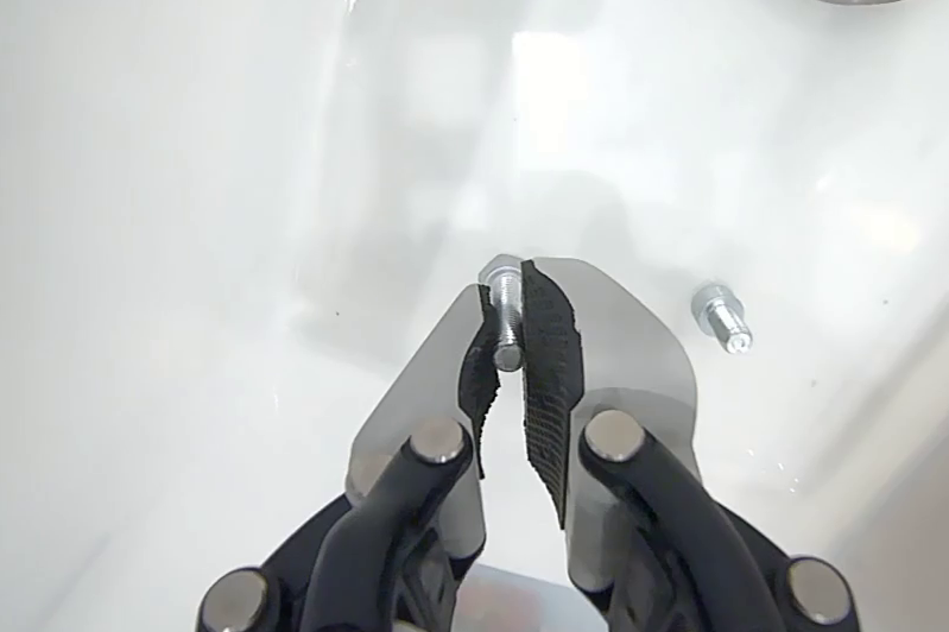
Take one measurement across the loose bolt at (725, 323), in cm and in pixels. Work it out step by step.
Physical size ≈ 2.0 cm
Edge pixels: (703, 287), (744, 353)
Size in pixels = √((744 − 703)² + (353 − 287)²) = 78 px
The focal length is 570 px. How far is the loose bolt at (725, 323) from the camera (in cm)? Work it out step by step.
Depth = focal length × physical size / size in pixels = 570 × 2.0 / 78 = 14.6 cm
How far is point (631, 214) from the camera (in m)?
0.144
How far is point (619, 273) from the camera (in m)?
0.152
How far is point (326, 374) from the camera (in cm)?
16.5
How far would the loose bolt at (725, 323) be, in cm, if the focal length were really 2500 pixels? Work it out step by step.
Depth = focal length × physical size / size in pixels = 2500 × 2.0 / 78 = 64.1 cm
